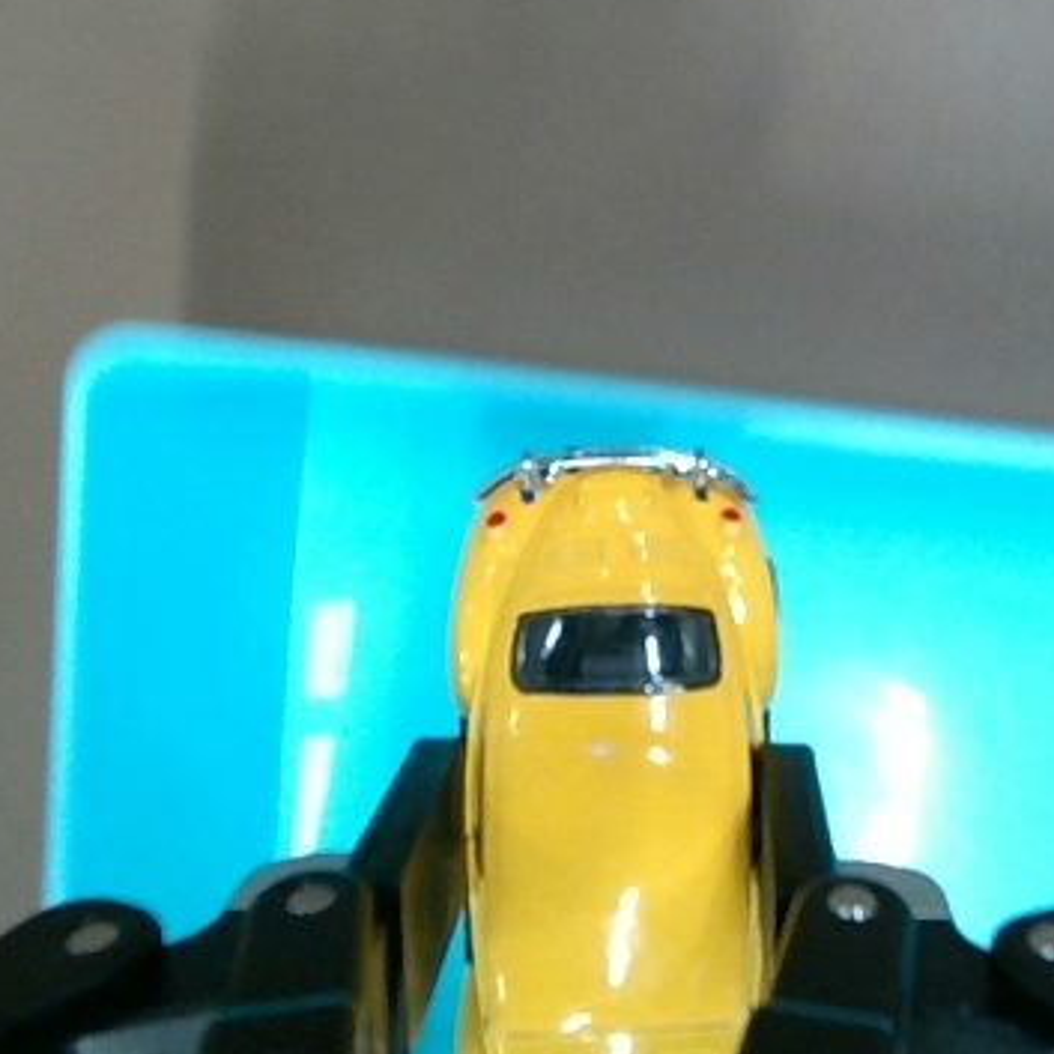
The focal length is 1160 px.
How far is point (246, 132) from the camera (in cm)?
31.4
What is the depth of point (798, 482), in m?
0.32
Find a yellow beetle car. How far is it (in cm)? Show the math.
Position in the image: (616, 616)
Edge pixels: (467, 776), (753, 776)
Span in pixels = 753 - 467 = 286 px
True span ~ 3.7 cm
Distance from the camera = focal length * true span / span in pixels = 1160 * 3.7 / 286 = 15.0 cm
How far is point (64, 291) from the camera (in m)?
0.32
